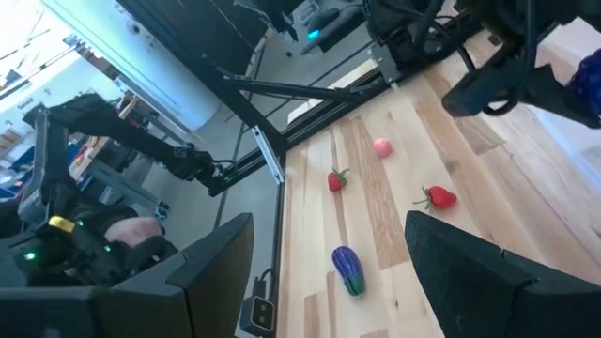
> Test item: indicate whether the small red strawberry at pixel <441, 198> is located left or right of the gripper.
Right.
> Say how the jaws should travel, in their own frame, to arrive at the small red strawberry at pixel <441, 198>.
Right: 172 mm, down: 118 mm, forward: 264 mm.
